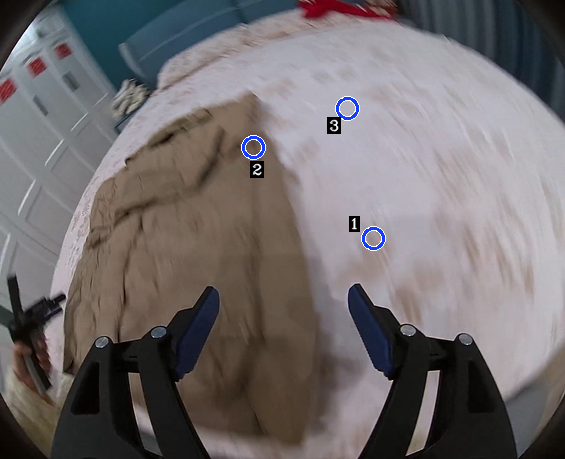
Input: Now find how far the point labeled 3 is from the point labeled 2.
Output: approximately 16.5 cm
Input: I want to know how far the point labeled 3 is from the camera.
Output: approximately 29.4 cm
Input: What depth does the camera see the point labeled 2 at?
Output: approximately 26.7 cm
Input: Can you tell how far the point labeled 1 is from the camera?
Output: approximately 17.7 cm
